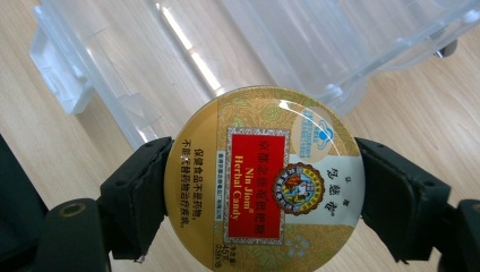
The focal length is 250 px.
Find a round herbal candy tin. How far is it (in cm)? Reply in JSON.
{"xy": [265, 178], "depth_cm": 7.9}
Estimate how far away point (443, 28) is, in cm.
33.3
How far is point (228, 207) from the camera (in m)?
0.08
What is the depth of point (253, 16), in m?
0.30
